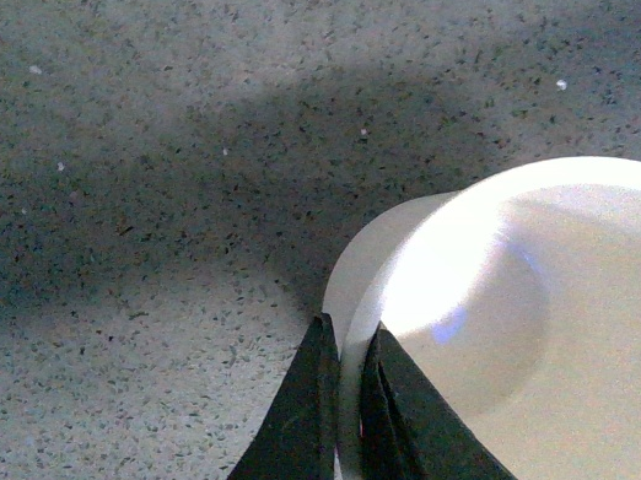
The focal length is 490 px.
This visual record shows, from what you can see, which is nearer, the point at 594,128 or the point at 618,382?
the point at 618,382

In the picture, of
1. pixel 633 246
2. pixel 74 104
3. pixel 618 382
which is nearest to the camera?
pixel 633 246

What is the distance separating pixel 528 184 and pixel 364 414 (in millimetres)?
47

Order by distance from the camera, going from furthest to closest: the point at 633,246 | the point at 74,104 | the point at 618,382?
the point at 74,104 > the point at 618,382 > the point at 633,246

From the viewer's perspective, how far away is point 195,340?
17.4 cm

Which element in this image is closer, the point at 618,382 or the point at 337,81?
the point at 618,382

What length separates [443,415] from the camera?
0.074m

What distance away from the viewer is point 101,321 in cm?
17.3

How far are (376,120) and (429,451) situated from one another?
0.422 ft

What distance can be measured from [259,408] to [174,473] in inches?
1.54

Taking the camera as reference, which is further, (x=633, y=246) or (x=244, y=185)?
(x=244, y=185)

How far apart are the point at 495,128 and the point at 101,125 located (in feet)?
0.464

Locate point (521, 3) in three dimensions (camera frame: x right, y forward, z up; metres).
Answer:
(0.072, 0.176, 0.085)

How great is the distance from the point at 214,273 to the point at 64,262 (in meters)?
0.055

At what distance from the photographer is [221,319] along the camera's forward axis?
17.4 centimetres

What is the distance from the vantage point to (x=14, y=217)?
171 mm

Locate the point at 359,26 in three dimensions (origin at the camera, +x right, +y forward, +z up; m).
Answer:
(0.014, 0.174, 0.077)

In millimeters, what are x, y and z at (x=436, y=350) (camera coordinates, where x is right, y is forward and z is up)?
(40, 174, -38)

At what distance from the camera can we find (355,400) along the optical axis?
0.084 m

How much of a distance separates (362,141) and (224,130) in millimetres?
50

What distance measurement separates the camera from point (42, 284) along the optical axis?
172 mm

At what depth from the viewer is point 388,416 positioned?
0.073 metres

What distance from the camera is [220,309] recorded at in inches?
6.86
